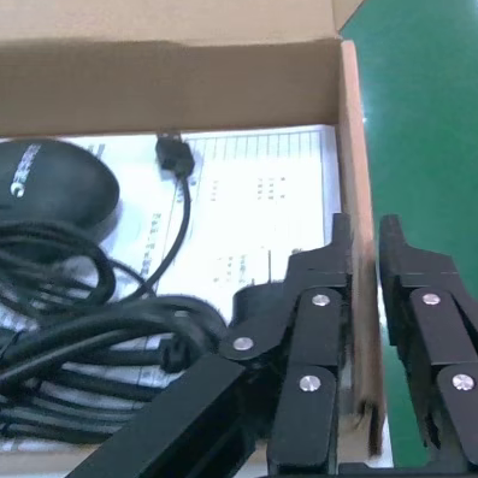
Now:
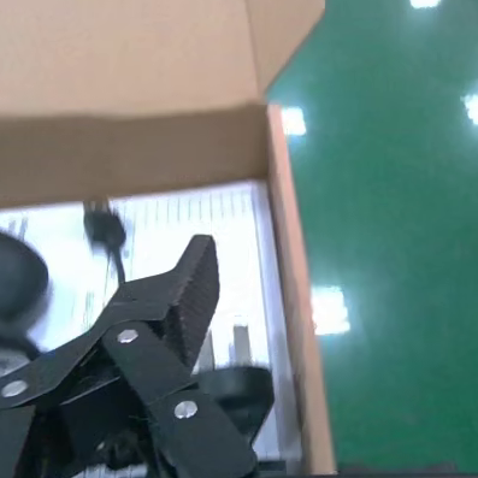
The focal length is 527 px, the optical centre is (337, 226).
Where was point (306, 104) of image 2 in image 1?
[373, 86]
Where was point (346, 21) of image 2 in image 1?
[417, 5]
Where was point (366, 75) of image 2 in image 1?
[436, 60]
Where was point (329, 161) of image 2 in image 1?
[395, 146]
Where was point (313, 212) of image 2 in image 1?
[377, 195]
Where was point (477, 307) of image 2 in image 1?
out of view
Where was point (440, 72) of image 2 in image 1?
out of view
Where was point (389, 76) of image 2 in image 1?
[460, 62]
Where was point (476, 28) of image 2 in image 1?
out of view
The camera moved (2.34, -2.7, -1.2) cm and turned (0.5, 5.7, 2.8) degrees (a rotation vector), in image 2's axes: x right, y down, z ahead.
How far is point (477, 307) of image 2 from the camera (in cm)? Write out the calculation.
Match in image 1: out of view, so can't triangulate
Estimated depth ≈ 109.2 cm
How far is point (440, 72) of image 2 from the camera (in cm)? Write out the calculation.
Match in image 1: out of view, so can't triangulate
Estimated depth ≈ 152.7 cm
